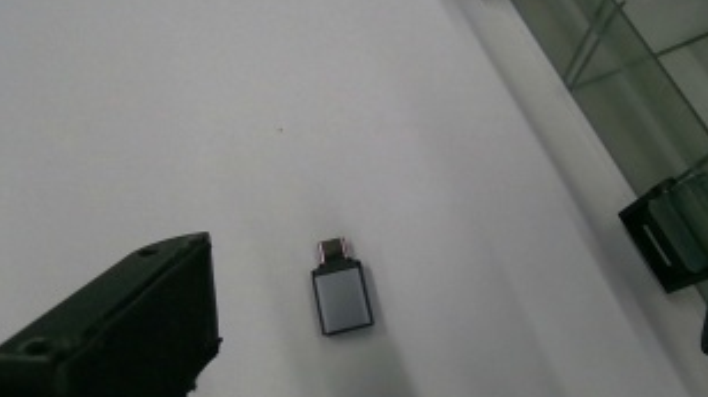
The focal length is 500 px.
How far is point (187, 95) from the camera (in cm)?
16.6
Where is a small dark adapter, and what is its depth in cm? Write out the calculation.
Pixel: (336, 276)
Endpoints: (329, 242), (348, 330)
Size in pixels = √((348 − 329)² + (330 − 242)²) = 90 px
Actual size ≈ 2.5 cm
Distance = focal length × actual size ÷ size in pixels = 500 × 2.5 ÷ 90 = 13.9 cm
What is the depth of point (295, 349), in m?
0.139
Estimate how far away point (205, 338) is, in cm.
8.3
